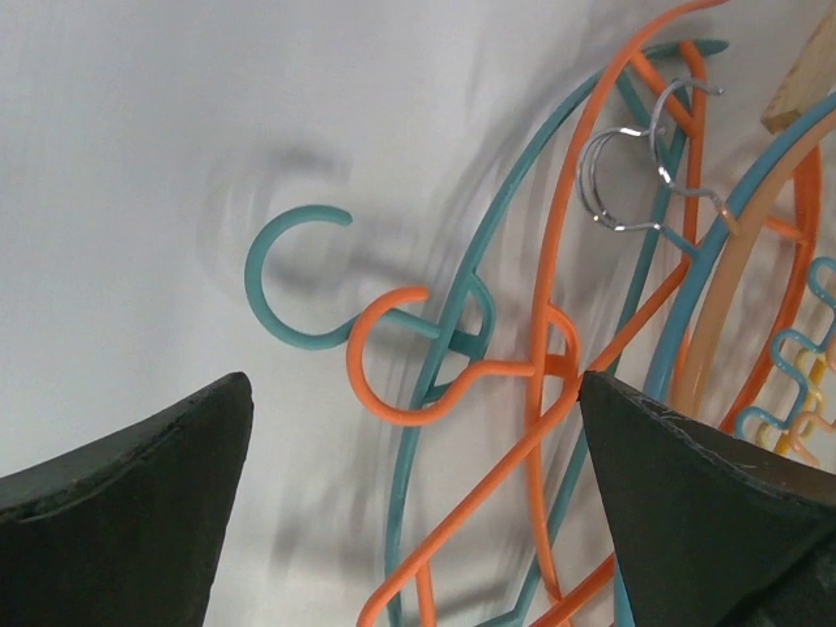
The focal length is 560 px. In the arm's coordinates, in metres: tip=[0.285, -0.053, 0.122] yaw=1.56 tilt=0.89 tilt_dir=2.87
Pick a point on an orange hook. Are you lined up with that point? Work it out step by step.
Orange hook: pixel (357, 359)
Going straight down, the gripper lands at: (356, 352)
Gap right in the image ~ 0.000 m
Gap up in the image ~ -0.003 m
Image right, in the arm's axes = (cos(yaw), sin(yaw)) = (cos(1.56), sin(1.56)) = (0.011, 1.000)
Image up, in the arm's axes = (-sin(yaw), cos(yaw)) = (-1.000, 0.011)
Move = gap right * image right + gap up * image up = 0.000 * (0.011, 1.000) + (-0.003) * (-1.000, 0.011) = (0.003, 0.000) m
Target = tip + move = (0.285, -0.053) + (0.003, 0.000) = (0.288, -0.053) m
Distance to move = sqrt(0.003**2 + 0.000**2) = 0.003 m
Lined up (within 0.02 m)? 0.003 < 0.02, so yes
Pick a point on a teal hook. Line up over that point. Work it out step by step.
Teal hook: pixel (255, 277)
Going straight down, the gripper lands at: (356, 352)
Gap right in the image ~ -0.040 m
Gap up in the image ~ 0.032 m
Image right, in the arm's axes = (cos(yaw), sin(yaw)) = (cos(1.56), sin(1.56)) = (0.011, 1.000)
Image up, in the arm's axes = (-sin(yaw), cos(yaw)) = (-1.000, 0.011)
Move = gap right * image right + gap up * image up = -0.040 * (0.011, 1.000) + 0.032 * (-1.000, 0.011) = (-0.032, -0.040) m
Target = tip + move = (0.285, -0.053) + (-0.032, -0.040) = (0.253, -0.093) m
Distance to move = sqrt((-0.032)**2 + (-0.040)**2) = 0.051 m
Lined up to begin with (within 0.02 m)? 0.051 >= 0.02, so no
